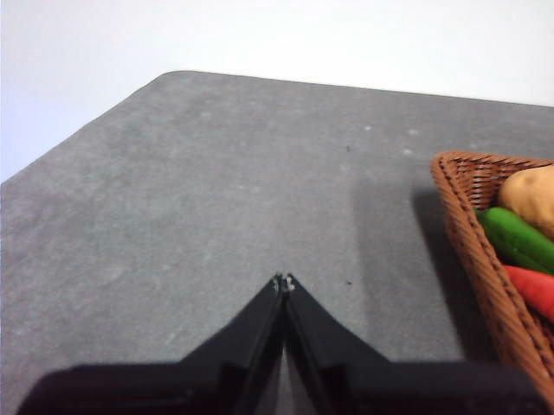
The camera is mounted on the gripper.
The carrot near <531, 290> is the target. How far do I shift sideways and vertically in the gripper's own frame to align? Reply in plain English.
Move 0.171m right and 0.079m down.

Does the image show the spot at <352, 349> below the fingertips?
Yes.

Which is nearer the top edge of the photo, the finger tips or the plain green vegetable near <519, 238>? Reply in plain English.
The plain green vegetable near <519, 238> is nearer the top of the photo than the finger tips.

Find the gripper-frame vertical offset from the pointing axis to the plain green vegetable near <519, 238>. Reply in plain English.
The gripper should go 0.060m down.

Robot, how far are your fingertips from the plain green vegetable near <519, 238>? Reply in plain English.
Close to 0.262m.

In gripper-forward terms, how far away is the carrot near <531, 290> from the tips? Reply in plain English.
The carrot near <531, 290>: 0.132m.

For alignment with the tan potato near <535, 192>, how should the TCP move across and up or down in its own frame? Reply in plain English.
You'd move 0.207m right and 0.031m down.

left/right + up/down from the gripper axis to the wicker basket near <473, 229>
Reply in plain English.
Move 0.127m right and 0.036m down.

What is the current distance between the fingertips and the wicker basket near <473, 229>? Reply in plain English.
Estimated at 0.192m.

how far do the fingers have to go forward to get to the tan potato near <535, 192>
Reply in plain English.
Approx. 0.205m.

